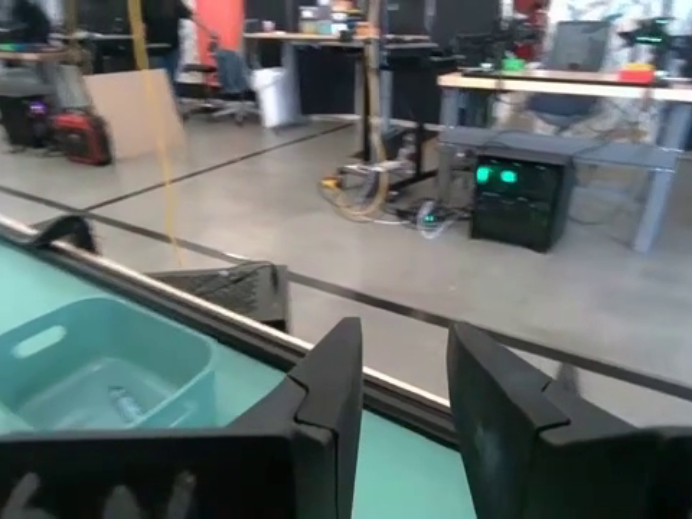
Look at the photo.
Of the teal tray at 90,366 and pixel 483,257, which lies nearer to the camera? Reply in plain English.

Comparing the teal tray at 90,366 and pixel 483,257, the smaller distance from the camera belongs to the teal tray at 90,366.

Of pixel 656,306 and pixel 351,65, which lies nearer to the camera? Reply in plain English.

Comparing pixel 656,306 and pixel 351,65, the smaller distance from the camera belongs to pixel 656,306.

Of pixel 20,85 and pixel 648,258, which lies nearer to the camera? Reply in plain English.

Comparing pixel 20,85 and pixel 648,258, the smaller distance from the camera belongs to pixel 648,258.

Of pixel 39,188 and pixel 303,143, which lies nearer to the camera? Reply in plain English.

Comparing pixel 39,188 and pixel 303,143, the smaller distance from the camera belongs to pixel 39,188.

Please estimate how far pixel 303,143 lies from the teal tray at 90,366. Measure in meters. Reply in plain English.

Pixel 303,143 and the teal tray at 90,366 are 4.12 m apart.

